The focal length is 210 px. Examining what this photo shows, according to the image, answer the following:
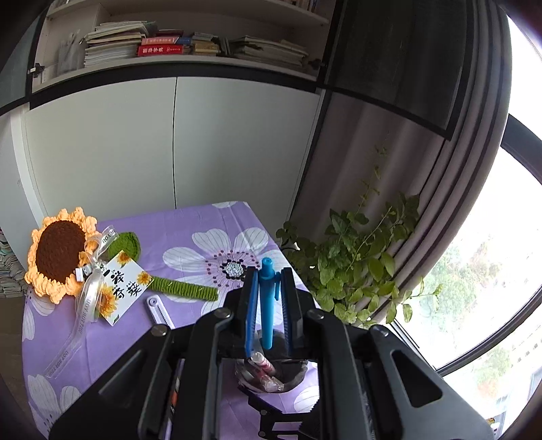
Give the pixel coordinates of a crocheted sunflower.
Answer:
(61, 250)

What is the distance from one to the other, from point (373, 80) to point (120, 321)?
0.869 metres

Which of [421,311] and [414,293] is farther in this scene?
[421,311]

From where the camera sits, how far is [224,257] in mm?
392

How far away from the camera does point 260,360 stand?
0.154 m

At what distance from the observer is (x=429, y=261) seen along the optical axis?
52.8 centimetres

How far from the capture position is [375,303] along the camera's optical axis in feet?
1.844

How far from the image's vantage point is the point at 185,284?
0.302m

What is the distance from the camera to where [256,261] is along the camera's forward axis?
15.80 inches

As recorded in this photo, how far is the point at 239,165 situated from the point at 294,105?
0.989 feet

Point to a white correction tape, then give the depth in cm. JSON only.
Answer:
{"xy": [158, 308], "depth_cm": 26.2}

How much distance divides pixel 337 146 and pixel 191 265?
0.702 meters

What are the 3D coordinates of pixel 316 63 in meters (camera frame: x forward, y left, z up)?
(0.627, -0.172, 0.613)

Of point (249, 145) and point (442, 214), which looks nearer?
point (442, 214)

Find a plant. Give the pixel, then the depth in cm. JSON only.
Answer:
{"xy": [356, 271], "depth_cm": 61.5}

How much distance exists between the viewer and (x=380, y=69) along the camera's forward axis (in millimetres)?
458

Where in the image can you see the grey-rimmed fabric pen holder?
(271, 376)

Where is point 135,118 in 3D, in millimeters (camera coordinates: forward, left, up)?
(437, 381, 287)

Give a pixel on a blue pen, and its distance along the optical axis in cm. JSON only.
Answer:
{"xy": [267, 305], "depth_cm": 12.7}

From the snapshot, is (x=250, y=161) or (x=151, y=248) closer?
(x=151, y=248)

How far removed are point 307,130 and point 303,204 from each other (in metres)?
0.376

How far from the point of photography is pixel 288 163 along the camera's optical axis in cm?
83.8
